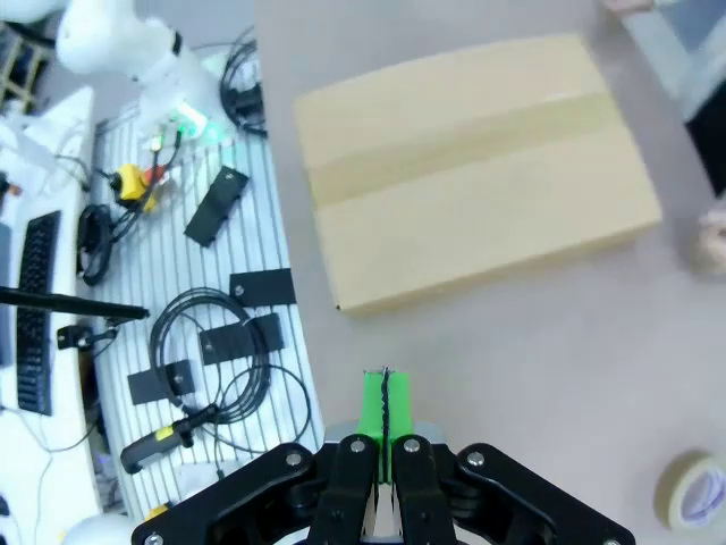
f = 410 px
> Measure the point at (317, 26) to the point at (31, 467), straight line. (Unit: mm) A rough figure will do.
I get 1077 mm.
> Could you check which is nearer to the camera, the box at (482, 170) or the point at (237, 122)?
the box at (482, 170)
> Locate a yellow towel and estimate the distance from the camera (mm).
There isn't a yellow towel in this view.
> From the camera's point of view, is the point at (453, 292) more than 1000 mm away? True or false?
False
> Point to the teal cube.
I can't find the teal cube in this picture.
